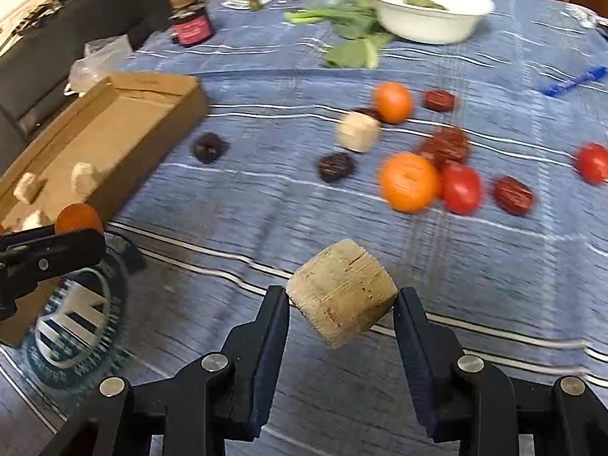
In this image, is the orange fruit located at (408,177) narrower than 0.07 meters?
yes
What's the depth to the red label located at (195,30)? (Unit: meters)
Depth: 0.448 meters.
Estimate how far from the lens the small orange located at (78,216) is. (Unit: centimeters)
I'd say 14.4 centimeters.
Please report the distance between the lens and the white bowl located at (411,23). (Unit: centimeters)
Its depth is about 33.1 centimeters.
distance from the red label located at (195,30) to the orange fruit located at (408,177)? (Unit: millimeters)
429 millimeters or so.
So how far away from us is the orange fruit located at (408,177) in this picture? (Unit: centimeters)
Around 20.5 centimeters.
